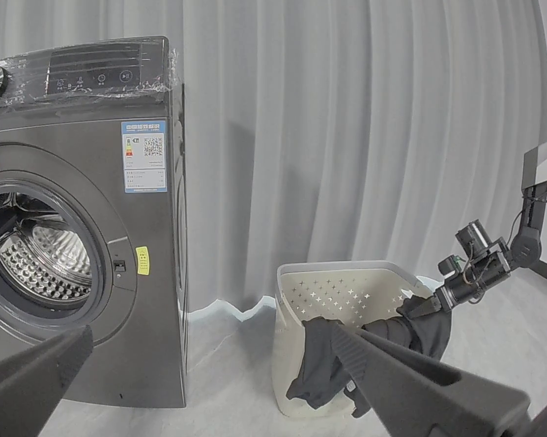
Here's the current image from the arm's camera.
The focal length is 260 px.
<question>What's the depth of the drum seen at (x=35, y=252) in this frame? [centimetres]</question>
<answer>55.2cm</answer>
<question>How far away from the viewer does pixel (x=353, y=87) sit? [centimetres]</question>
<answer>86.7cm</answer>
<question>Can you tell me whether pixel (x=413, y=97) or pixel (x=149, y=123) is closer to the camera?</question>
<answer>Pixel (x=149, y=123)</answer>
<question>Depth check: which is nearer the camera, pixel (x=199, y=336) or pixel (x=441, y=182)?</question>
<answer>Pixel (x=199, y=336)</answer>
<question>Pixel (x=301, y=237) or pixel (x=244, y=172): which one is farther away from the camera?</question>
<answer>Pixel (x=301, y=237)</answer>
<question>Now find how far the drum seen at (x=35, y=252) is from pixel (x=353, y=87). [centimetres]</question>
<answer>120.1cm</answer>
